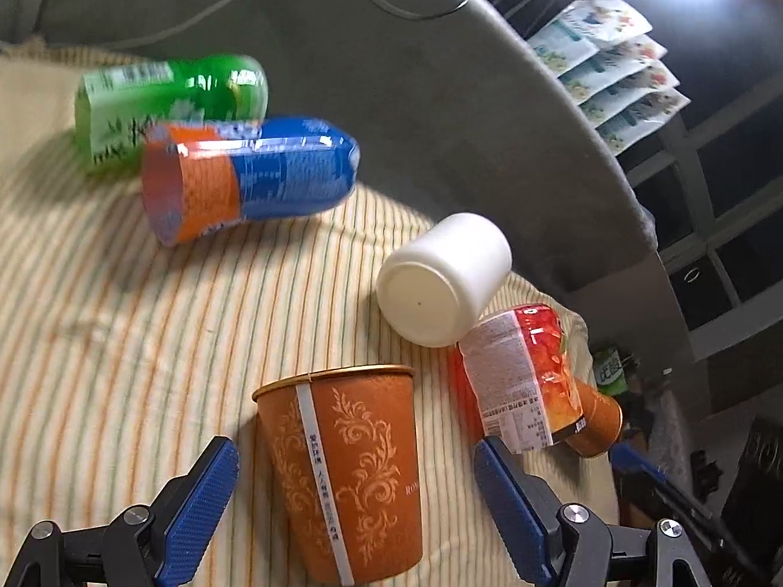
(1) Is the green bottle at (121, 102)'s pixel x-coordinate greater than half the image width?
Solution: No
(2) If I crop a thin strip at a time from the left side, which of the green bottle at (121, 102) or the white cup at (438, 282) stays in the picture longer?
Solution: The white cup
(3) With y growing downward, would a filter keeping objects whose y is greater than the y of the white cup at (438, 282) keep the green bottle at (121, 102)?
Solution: No
